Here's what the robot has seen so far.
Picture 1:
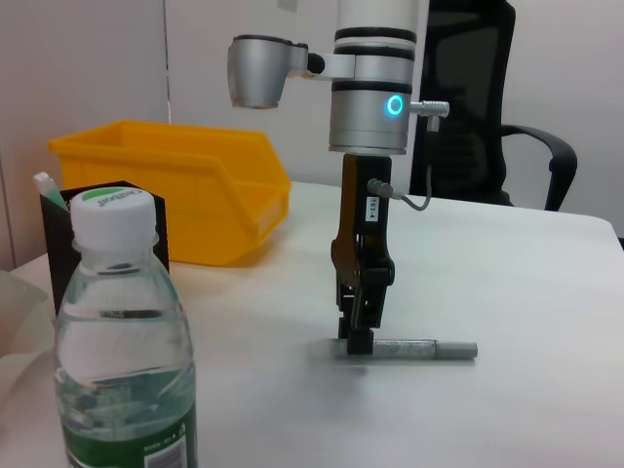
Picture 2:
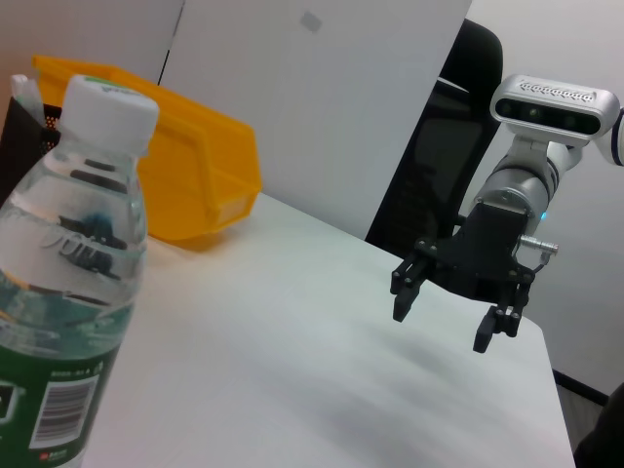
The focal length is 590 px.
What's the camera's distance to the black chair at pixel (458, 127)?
Around 187.7 cm.
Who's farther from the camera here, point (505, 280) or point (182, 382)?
Point (505, 280).
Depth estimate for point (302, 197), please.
Around 93.6 cm.
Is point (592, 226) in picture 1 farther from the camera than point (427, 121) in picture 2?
No.
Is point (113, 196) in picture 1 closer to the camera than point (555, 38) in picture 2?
Yes.
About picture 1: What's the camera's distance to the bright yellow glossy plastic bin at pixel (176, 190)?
Around 58.0 cm.
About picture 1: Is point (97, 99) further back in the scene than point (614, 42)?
No.
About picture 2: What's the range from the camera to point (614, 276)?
Around 241.3 cm.
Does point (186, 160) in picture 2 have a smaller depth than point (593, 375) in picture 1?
No.
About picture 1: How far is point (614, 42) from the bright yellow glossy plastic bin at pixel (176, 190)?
Around 217.7 cm.
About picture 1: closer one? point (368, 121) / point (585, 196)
Point (368, 121).
